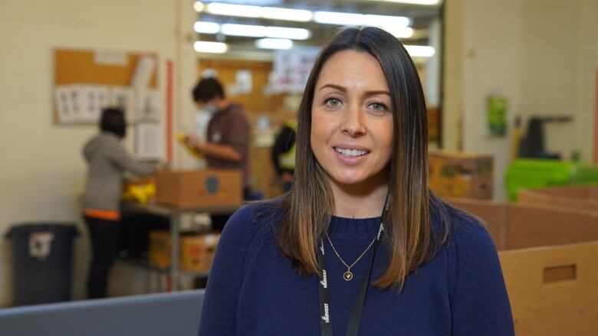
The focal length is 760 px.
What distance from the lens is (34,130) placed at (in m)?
5.75

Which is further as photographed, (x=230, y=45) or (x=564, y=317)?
(x=230, y=45)

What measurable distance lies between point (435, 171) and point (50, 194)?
9.81ft

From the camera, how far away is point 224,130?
17.4 feet

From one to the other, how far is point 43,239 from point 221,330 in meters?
4.24

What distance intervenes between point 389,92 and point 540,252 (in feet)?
1.88

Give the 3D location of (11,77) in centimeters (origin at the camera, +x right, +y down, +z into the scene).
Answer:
(-214, -67, 563)

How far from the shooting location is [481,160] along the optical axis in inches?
183

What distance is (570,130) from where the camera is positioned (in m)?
7.47

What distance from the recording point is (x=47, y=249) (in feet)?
17.5

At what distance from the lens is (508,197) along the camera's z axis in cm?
671

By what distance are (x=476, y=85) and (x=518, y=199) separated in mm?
4788

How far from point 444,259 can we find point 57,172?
4973mm

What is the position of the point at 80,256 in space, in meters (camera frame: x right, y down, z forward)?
(-1.73, 0.70, 5.98)

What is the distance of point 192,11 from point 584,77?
150 inches

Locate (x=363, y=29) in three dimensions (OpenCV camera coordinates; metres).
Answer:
(0.12, -0.26, 1.43)

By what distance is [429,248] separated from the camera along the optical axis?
1360 mm

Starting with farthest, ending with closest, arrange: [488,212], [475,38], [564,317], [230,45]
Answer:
[230,45]
[475,38]
[488,212]
[564,317]

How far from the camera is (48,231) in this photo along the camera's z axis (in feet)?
17.5

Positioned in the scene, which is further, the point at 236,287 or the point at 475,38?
the point at 475,38

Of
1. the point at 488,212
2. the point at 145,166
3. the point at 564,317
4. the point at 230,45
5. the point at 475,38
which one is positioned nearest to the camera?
the point at 564,317

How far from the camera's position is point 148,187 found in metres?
5.63

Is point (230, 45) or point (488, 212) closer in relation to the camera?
point (488, 212)
